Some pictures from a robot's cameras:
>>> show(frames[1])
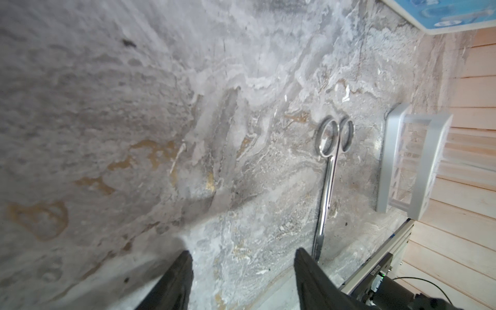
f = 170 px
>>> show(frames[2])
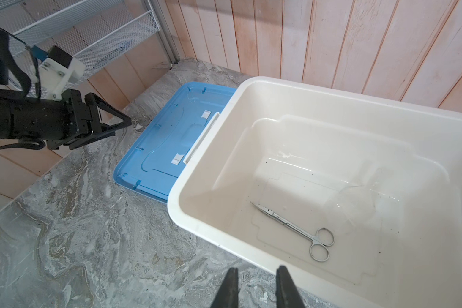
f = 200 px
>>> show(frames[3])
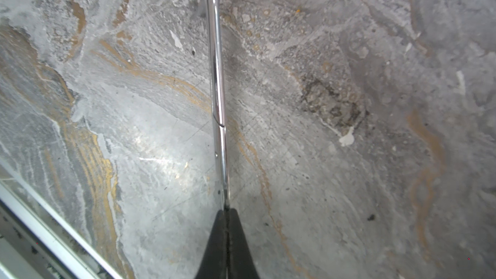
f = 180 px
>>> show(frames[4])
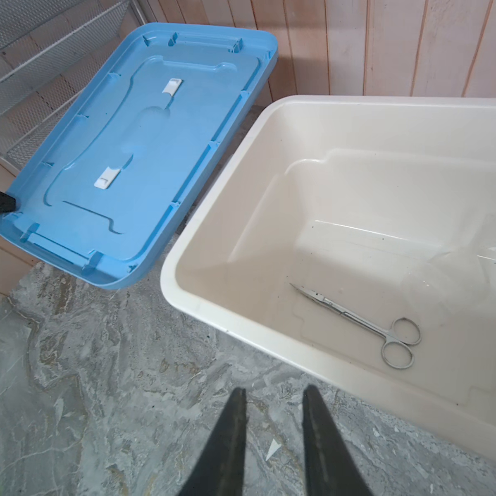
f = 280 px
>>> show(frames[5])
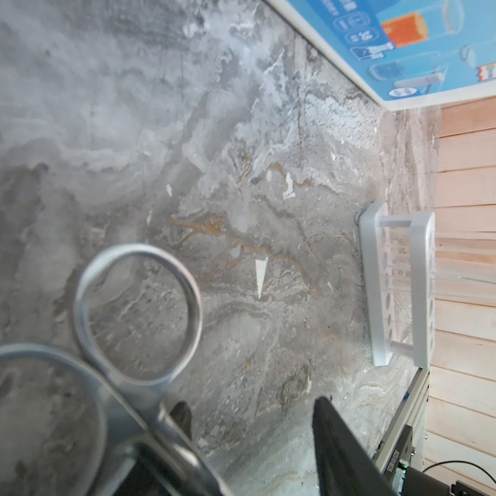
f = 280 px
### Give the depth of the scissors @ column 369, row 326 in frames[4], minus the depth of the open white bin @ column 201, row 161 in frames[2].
6.9 centimeters

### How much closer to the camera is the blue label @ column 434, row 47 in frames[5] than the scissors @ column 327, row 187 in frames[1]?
3.8 centimeters

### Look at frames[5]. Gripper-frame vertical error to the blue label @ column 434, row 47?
11.2 centimeters up

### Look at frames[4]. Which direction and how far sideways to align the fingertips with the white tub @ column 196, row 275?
6.2 centimeters to the left

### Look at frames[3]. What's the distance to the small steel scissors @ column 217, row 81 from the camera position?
About 10.8 centimeters

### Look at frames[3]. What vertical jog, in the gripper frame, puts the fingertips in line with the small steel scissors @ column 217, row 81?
5.5 centimeters up

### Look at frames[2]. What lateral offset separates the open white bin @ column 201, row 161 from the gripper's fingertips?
6.5 centimeters to the left

